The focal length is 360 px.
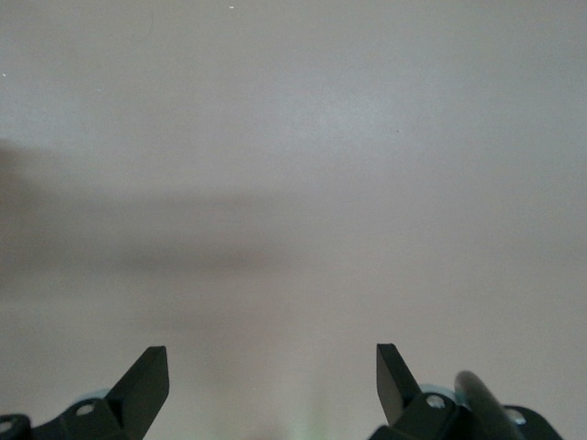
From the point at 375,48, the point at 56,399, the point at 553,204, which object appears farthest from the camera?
the point at 56,399

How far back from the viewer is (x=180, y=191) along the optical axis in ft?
1.914

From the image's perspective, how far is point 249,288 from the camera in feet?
2.021

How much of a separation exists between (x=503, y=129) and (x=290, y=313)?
47.0 cm

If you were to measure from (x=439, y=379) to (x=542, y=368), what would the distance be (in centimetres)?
19.3

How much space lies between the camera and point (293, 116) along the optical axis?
564mm

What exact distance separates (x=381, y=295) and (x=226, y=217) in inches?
11.83

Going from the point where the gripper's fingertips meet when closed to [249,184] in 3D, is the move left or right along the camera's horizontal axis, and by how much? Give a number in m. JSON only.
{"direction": "left", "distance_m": 0.064}

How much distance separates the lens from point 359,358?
0.645 metres

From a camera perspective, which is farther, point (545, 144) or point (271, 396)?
point (271, 396)

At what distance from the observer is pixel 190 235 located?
0.597m

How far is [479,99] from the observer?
0.564 m

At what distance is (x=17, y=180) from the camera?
22.60 inches

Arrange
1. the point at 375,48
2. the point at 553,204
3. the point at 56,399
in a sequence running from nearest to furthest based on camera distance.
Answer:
the point at 375,48
the point at 553,204
the point at 56,399

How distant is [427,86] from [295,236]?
1.050 ft

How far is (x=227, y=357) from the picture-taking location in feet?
2.096

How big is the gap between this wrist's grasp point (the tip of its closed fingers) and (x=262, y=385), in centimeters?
54.7

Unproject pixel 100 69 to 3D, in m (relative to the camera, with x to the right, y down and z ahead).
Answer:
(-0.303, -0.236, 0.546)

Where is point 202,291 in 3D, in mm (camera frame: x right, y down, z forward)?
(-163, 123, 616)

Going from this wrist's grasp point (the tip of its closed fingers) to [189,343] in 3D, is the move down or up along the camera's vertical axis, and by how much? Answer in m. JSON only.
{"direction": "down", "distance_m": 0.158}

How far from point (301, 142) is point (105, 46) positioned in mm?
334

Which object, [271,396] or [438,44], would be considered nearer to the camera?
[438,44]

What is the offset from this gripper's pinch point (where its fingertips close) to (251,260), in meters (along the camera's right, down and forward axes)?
(-0.064, 0.007, 0.443)

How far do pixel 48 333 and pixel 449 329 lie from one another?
2.355 ft

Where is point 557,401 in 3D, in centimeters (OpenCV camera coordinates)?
(49.7, 34.2, 66.9)

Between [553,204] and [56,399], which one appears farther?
[56,399]

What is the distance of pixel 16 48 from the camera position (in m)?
0.538
